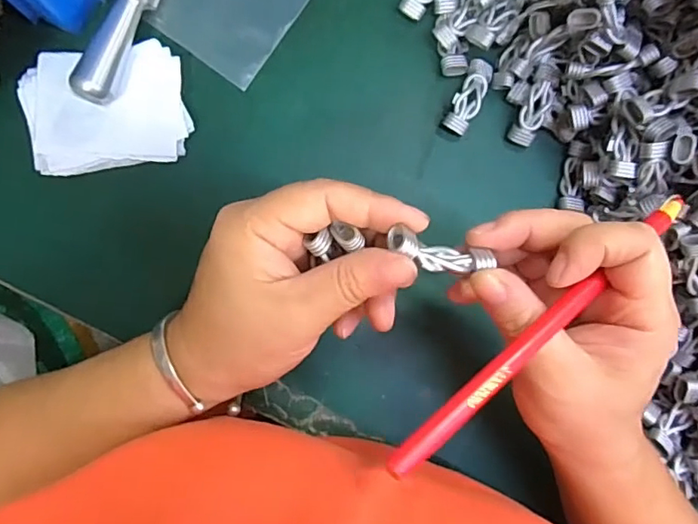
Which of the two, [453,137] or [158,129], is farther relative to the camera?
[453,137]

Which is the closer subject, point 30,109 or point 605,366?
point 605,366

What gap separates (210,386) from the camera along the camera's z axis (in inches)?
8.57

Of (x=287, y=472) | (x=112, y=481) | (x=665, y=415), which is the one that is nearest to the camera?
(x=112, y=481)

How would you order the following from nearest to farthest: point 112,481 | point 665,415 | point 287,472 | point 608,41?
point 112,481, point 287,472, point 608,41, point 665,415

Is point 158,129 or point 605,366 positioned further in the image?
point 158,129

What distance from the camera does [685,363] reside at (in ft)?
1.03

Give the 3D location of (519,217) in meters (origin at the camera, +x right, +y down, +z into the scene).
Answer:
(0.070, -0.018, 0.219)

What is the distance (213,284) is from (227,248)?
0.051ft

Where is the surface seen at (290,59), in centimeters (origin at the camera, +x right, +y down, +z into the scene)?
(-3.4, -11.8, 30.7)

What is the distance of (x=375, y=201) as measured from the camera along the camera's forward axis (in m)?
0.21

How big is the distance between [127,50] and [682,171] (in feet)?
1.02

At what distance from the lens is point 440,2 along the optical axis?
1.012 feet

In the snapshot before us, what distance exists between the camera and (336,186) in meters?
0.21

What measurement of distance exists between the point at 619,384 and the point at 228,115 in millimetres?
239

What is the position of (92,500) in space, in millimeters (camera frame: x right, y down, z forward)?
(-82, 77, 171)

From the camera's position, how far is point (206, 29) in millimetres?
313

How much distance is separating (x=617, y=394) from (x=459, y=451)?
129 millimetres

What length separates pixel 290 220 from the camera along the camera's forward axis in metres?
0.21

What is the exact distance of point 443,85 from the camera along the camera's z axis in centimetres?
31.7

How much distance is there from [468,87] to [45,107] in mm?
236

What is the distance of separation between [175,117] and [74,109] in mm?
54

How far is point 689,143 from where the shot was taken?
10.56 inches
